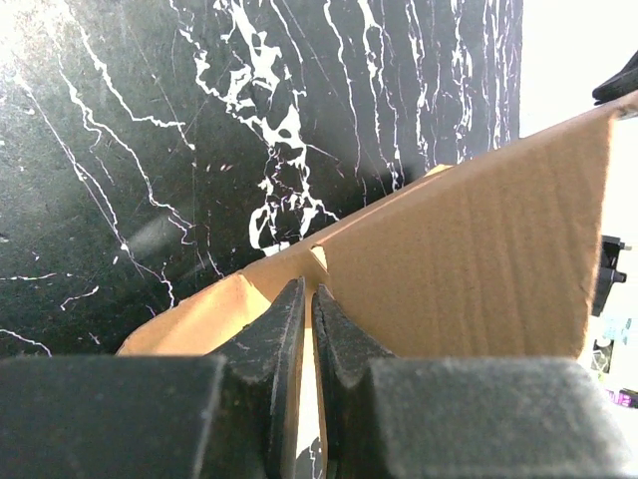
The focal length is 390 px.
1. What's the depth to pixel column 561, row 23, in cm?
about 53.4 centimetres
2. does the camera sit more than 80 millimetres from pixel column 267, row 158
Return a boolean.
true
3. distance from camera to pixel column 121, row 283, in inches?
about 5.7 inches
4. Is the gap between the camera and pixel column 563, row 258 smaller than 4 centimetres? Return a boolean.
false
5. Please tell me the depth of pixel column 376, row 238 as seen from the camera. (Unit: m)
about 0.128 metres
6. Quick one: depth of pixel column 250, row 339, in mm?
about 89 millimetres
